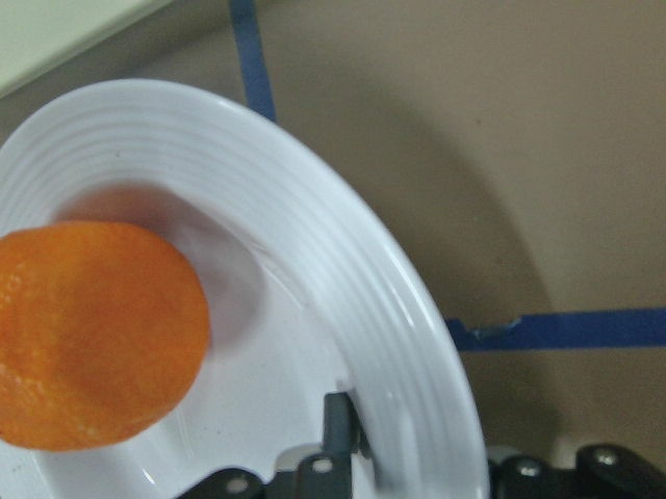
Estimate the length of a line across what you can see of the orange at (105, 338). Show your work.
Physical size ≈ 6.6 cm
Endpoints: (105, 221), (105, 445)
Size in pixels = 445 - 221 = 224 px
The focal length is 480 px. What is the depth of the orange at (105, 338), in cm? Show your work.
Depth = focal length * physical size / size in pixels = 480 * 6.6 / 224 = 14.1 cm
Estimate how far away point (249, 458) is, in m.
0.17
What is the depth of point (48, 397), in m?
0.12
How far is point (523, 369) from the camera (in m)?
0.13
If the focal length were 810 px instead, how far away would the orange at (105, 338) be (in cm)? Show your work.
Depth = focal length * physical size / size in pixels = 810 * 6.6 / 224 = 23.9 cm
